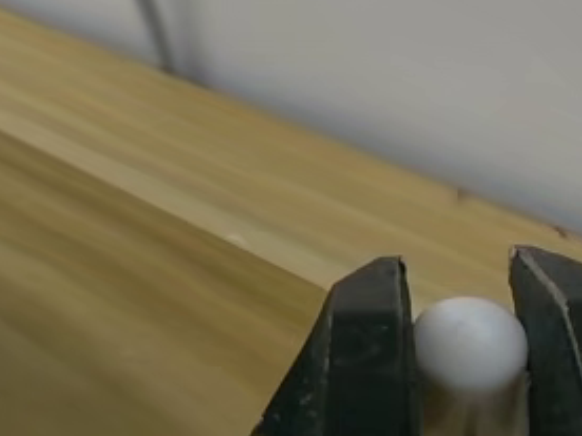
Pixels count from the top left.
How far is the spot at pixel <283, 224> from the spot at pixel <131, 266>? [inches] around 1.9 inches
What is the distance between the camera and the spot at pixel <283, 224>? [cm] around 26.0 centimeters
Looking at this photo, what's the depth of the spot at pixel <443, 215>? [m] around 0.253 meters
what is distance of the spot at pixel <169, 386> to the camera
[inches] around 8.9 inches
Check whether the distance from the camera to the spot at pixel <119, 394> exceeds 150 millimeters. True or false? true
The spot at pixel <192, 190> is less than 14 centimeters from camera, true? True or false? false
